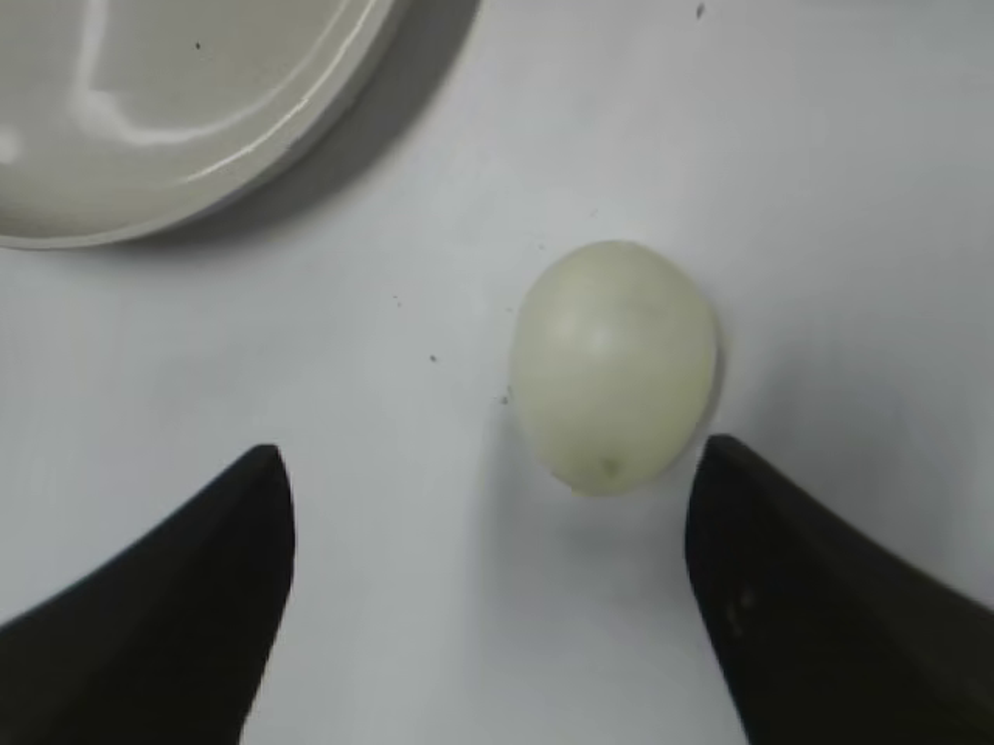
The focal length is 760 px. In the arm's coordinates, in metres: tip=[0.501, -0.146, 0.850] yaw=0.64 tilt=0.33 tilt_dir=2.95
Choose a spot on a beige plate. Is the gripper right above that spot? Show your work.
Beige plate: pixel (146, 109)
Going straight down, the gripper lands at: (551, 392)
Error right in the image ≈ -0.111 m
Error up in the image ≈ 0.072 m
Image right, in the arm's axes = (cos(yaw), sin(yaw)) = (cos(0.64), sin(0.64)) = (0.802, 0.597)
Image up, in the arm's axes = (-sin(yaw), cos(yaw)) = (-0.597, 0.802)
Move = error right × image right + error up × image up = -0.111 × (0.802, 0.597) + 0.072 × (-0.597, 0.802) = (-0.132, -0.009) m
New position = tip + move = (0.501, -0.146) + (-0.132, -0.009) = (0.369, -0.155) m
Distance to move = √((-0.132)² + (-0.009)²) = 0.132 m
Lined up (within 0.02 m)? 0.132 ≥ 0.02, so no
